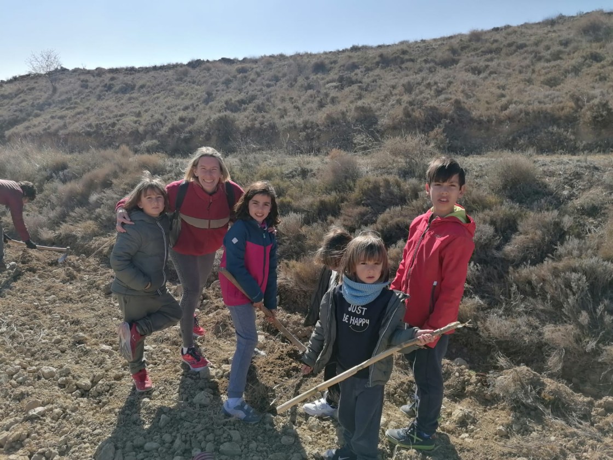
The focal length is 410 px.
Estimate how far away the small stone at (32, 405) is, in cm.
339.1
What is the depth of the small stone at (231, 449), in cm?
296.5
